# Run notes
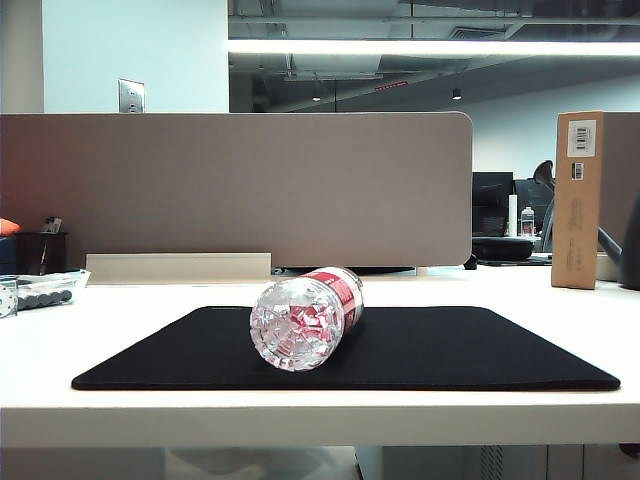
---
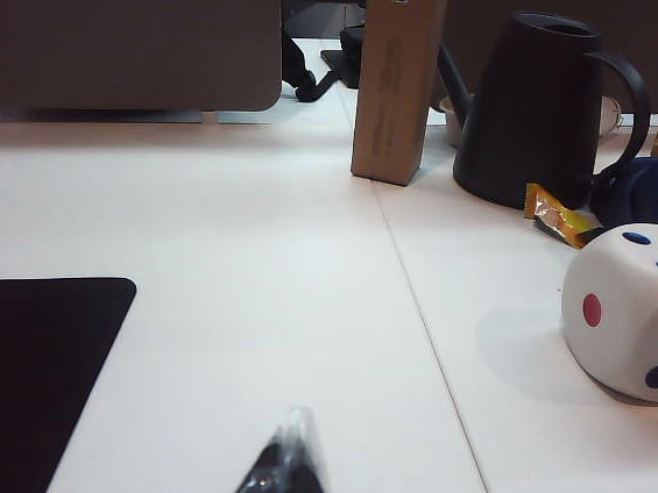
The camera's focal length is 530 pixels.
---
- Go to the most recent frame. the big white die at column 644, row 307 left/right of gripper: right
